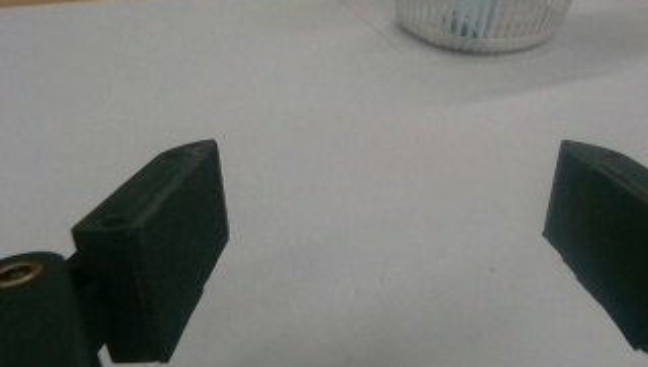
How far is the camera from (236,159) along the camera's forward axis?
8.08 inches

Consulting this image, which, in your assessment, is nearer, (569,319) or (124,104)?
(569,319)

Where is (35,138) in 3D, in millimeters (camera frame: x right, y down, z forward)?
(-132, -20, 214)

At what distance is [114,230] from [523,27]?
0.287m

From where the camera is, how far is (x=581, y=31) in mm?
326

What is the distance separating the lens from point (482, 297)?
15.0 centimetres

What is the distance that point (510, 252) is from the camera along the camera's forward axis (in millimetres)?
165

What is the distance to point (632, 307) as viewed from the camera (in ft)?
0.263

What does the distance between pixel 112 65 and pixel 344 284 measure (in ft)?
0.660

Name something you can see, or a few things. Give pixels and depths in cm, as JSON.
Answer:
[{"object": "basket", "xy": [490, 1], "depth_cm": 26.5}]

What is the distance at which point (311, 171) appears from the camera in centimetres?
20.0

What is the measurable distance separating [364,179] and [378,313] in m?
0.068

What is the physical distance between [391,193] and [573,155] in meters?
0.097

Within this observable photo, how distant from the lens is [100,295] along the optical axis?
0.073m

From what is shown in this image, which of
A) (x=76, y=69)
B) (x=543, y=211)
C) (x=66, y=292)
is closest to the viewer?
(x=66, y=292)

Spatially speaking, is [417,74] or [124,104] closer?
[124,104]

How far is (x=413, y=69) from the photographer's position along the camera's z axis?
275 mm

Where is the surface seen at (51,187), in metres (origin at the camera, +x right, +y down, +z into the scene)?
(-0.110, 0.002, 0.189)
